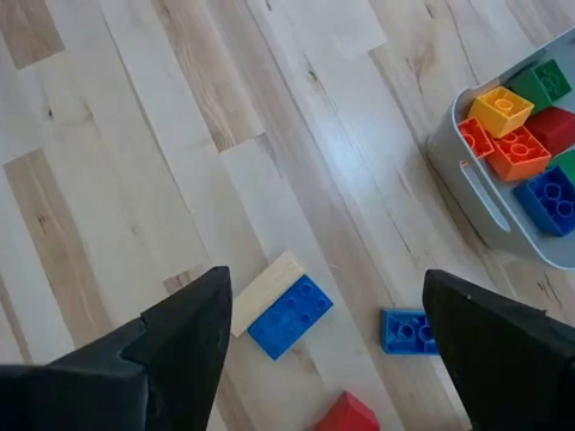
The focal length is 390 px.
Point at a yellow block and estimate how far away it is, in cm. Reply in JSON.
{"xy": [500, 109], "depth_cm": 29.4}
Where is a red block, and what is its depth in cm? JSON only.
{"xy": [554, 125], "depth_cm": 31.0}
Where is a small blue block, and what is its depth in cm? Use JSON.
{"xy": [292, 315], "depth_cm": 30.2}
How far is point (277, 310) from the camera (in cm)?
30.4
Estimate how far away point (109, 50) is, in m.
0.344
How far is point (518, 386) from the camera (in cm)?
6.8
